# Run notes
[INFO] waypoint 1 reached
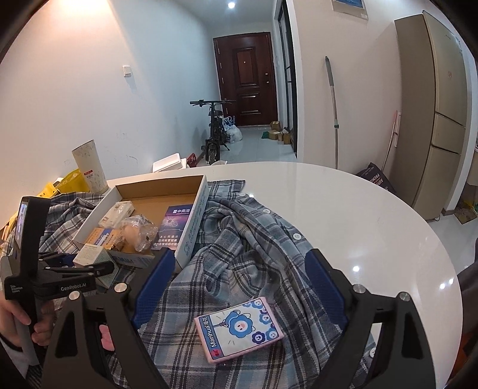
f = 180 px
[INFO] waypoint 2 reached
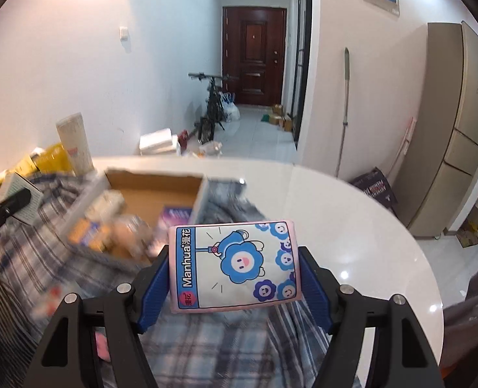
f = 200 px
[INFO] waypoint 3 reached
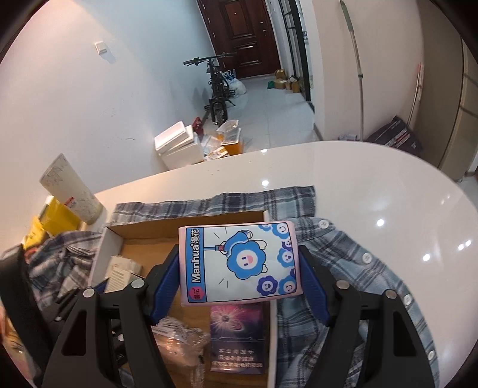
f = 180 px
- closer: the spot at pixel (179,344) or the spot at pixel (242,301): The spot at pixel (242,301).
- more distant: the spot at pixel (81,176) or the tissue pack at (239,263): The spot at pixel (81,176).
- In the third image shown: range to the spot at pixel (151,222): 8.3 inches.
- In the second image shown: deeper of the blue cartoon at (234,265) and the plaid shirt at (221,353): The plaid shirt.
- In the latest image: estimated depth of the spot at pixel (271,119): 73.5 inches.
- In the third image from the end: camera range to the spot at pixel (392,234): 8.9 inches.
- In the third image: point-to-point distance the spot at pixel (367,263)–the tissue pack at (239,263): 6.1 inches.
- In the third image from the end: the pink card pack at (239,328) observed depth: 5.4 inches.
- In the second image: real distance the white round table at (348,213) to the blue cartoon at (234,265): 13.6 inches.
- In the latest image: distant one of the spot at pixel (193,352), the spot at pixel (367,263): The spot at pixel (367,263).
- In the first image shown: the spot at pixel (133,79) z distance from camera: 40.8 inches.
